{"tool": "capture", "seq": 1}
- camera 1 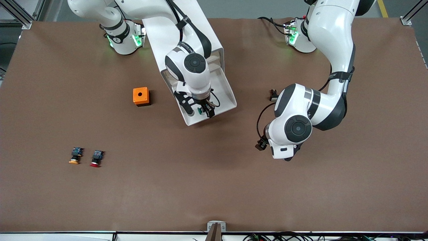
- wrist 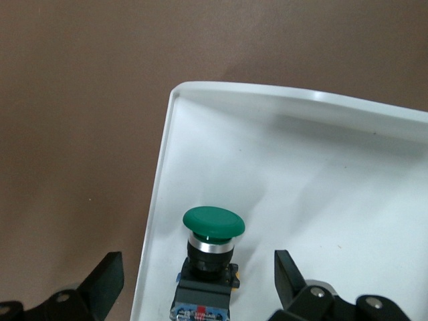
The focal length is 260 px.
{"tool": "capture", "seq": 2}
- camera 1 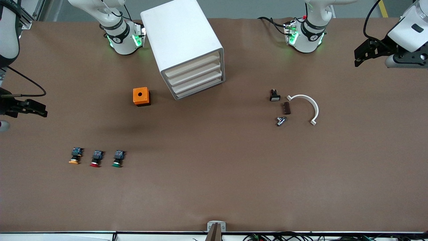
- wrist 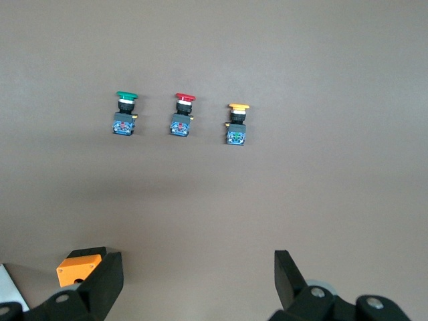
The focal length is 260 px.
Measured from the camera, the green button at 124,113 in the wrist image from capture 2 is 476mm away.
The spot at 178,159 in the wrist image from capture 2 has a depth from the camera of 522mm.
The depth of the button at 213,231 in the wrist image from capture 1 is 146mm.
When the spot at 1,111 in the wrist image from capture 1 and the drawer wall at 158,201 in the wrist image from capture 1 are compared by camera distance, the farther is the spot at 1,111 in the wrist image from capture 1.
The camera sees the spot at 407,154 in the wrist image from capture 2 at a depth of 555mm.
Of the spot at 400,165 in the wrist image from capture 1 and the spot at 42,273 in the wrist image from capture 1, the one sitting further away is the spot at 42,273 in the wrist image from capture 1.
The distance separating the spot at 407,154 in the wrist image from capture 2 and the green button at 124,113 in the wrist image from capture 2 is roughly 591mm.
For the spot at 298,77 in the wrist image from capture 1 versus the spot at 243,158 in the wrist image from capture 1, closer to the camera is the spot at 243,158 in the wrist image from capture 1.
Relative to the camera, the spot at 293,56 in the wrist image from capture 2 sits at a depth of 498mm.
